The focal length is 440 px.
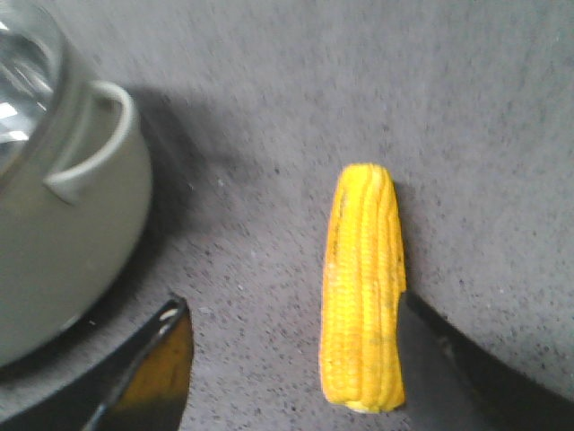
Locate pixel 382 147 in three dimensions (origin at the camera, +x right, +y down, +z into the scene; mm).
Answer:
(75, -47, 357)

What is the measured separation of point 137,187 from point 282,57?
0.204 meters

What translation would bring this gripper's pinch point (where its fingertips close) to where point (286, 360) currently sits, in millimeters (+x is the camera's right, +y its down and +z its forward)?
(-3, 68, 169)

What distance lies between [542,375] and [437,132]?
0.188 metres

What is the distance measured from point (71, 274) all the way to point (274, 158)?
17.6cm

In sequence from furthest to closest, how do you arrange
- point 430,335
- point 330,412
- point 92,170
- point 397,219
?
point 397,219 → point 330,412 → point 92,170 → point 430,335

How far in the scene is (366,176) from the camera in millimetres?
297

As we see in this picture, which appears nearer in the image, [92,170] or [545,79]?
[92,170]

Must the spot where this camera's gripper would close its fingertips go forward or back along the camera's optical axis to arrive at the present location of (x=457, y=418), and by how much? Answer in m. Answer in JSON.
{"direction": "back", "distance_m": 0.040}

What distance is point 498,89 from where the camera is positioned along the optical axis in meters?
0.369

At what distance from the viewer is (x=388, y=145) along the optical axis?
1.173 ft

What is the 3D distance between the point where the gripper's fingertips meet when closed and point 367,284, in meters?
0.143

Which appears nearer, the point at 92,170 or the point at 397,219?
the point at 92,170

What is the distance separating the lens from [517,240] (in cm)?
30.2

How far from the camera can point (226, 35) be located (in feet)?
1.519

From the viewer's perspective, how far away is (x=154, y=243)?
1.134 feet

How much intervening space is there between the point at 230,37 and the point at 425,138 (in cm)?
23.5

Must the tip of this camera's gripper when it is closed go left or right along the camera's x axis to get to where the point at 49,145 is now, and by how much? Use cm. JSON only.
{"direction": "left", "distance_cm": 12.7}

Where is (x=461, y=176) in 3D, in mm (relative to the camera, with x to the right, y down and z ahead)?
(129, -22, 332)

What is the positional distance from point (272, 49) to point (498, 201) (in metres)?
0.257

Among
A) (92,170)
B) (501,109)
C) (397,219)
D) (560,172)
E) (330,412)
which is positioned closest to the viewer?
(92,170)

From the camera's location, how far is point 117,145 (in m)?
0.238

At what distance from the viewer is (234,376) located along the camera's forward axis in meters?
0.286

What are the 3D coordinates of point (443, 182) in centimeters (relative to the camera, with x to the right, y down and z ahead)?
(11.5, -1.8, 33.2)

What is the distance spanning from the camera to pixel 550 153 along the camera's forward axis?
33.1 centimetres

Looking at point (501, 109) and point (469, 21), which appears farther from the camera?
point (469, 21)

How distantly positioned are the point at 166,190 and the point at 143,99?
0.117 metres
